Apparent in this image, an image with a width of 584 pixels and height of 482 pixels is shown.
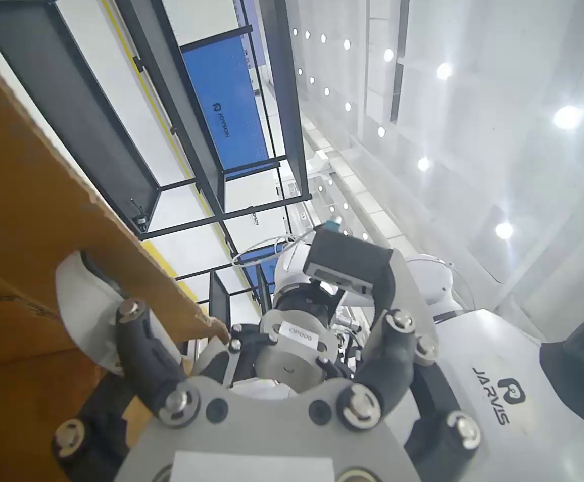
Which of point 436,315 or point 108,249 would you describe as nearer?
point 108,249

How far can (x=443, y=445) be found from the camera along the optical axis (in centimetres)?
6.4

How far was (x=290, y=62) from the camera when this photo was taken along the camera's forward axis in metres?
0.623

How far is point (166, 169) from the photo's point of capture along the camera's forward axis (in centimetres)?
259.7

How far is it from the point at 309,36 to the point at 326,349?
20.885 ft

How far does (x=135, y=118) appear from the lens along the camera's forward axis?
2.108 m

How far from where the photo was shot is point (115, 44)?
186.8 centimetres

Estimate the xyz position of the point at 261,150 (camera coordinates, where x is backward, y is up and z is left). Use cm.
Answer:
(-302.1, 114.2, 37.8)

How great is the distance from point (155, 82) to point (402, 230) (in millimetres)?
5747

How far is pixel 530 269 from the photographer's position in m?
3.863

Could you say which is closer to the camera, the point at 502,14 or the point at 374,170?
the point at 502,14

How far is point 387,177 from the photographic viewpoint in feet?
18.719

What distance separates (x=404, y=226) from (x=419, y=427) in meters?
6.010

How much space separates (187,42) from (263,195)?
1851 millimetres

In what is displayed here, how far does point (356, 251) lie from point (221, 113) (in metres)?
2.903

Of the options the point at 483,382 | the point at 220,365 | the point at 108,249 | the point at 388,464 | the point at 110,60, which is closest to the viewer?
the point at 388,464

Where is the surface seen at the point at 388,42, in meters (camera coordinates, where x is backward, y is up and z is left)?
(-4.207, 3.483, -1.698)

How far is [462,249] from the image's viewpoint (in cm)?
487.0

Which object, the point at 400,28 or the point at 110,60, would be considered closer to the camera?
the point at 110,60

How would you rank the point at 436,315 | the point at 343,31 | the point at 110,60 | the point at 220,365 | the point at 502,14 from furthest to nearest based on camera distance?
the point at 343,31 → the point at 502,14 → the point at 110,60 → the point at 436,315 → the point at 220,365

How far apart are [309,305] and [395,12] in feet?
18.228

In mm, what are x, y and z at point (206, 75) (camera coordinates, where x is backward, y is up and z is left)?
(-2279, 1645, 843)

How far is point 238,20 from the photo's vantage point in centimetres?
203.8
